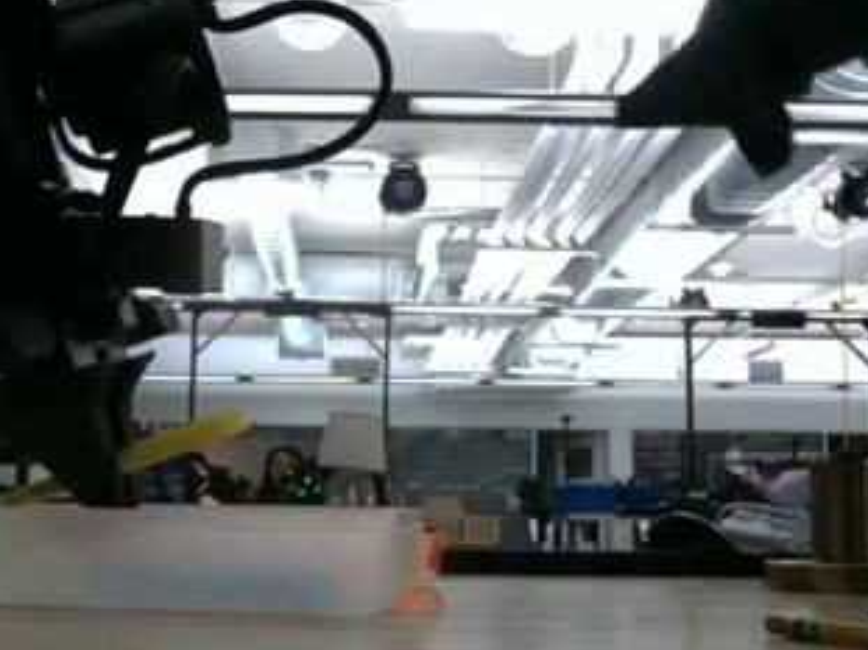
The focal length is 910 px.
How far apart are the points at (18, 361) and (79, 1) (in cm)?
18.0
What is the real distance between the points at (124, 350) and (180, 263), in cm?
8.2
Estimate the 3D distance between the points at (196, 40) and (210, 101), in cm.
2.5
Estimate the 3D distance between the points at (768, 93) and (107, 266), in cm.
41.5
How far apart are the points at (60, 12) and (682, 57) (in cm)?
35.1
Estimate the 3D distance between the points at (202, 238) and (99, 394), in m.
0.079
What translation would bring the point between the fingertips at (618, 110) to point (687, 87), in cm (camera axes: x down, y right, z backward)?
-0.2, 3.1, 2.9
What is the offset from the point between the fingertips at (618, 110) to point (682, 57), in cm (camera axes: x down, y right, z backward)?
-2.3, 3.1, 2.1
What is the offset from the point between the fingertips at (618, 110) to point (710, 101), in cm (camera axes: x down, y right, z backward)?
0.0, 5.0, 1.5
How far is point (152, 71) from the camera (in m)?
0.374
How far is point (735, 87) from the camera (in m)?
0.516
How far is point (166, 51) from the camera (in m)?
0.373
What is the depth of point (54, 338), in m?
0.333
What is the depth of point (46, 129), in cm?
38.6
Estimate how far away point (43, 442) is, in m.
0.389
